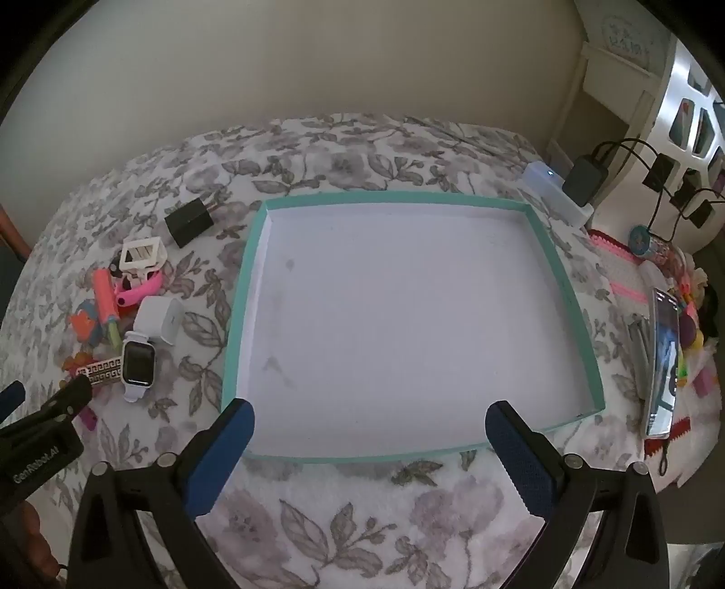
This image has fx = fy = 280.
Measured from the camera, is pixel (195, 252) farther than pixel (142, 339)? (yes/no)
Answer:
yes
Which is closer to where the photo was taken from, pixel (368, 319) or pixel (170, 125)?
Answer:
pixel (368, 319)
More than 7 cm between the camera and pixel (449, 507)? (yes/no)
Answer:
yes
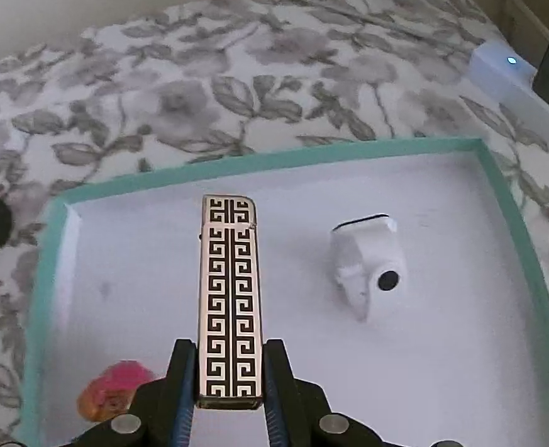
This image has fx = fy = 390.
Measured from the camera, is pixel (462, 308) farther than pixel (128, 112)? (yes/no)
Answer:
no
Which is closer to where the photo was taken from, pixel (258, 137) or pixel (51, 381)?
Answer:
pixel (51, 381)
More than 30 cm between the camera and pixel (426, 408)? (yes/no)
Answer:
no
